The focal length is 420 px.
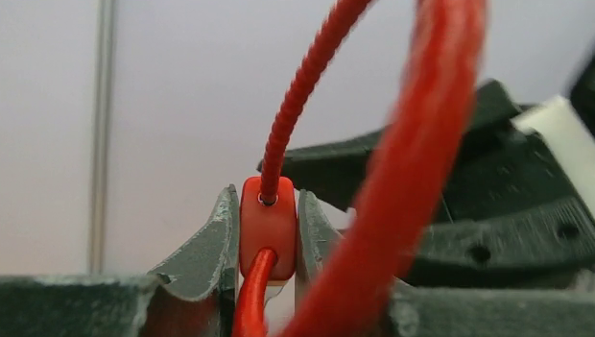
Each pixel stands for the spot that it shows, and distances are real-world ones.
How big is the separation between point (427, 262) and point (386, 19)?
2.210ft

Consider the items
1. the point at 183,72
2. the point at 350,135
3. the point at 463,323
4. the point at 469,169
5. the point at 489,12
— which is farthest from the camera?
the point at 183,72

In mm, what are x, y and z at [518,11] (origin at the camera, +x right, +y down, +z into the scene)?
(364, -260, 686)

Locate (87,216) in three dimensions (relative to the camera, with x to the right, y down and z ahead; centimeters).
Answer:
(-51.3, 11.7, 99.2)

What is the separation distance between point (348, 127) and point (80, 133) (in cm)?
60.6

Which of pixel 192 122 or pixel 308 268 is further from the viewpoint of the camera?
pixel 192 122

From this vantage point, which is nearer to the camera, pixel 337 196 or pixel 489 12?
pixel 337 196

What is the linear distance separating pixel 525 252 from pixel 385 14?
2.202 feet

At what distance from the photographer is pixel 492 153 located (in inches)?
7.48

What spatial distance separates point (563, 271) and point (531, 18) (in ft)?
2.186

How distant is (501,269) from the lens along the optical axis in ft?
0.508

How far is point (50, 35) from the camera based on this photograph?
794 millimetres

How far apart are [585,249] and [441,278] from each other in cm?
5.0

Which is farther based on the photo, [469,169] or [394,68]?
[394,68]

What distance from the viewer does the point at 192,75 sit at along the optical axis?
0.880 m

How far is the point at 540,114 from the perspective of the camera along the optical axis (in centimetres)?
19.0

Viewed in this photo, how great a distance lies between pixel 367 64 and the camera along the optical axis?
2.536 ft

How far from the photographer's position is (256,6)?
81.2 centimetres

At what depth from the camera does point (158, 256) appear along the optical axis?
38.98 inches

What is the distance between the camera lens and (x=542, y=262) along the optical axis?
15.2cm

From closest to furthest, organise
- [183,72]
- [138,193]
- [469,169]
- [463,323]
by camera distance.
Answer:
1. [463,323]
2. [469,169]
3. [183,72]
4. [138,193]

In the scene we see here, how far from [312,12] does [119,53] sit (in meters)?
0.460

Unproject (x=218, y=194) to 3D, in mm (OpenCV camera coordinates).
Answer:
(-176, 56, 914)
